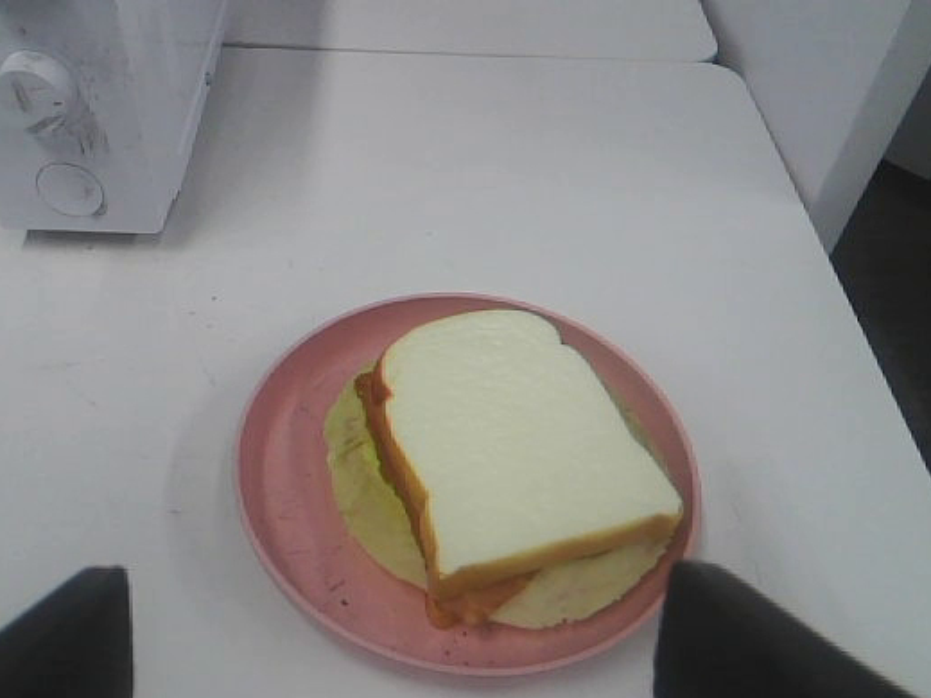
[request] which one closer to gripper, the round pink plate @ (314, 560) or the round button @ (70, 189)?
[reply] the round pink plate
